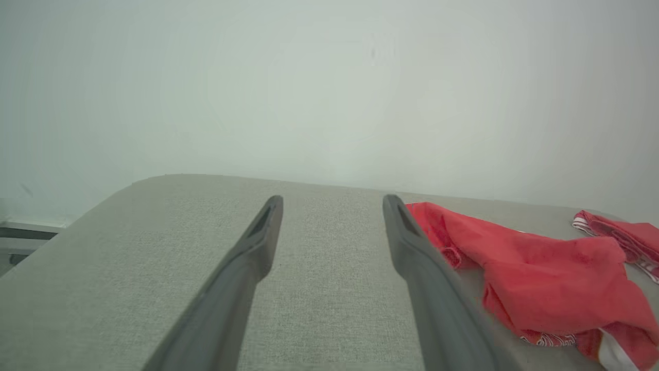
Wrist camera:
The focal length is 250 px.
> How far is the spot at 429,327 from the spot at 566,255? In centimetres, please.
28.3
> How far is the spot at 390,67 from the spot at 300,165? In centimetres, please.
29.7
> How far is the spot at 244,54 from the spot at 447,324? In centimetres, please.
58.8
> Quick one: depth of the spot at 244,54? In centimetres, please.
50.9
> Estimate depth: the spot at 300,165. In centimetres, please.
62.1
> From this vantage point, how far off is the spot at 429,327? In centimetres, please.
6.5
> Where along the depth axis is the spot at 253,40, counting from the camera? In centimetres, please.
50.0
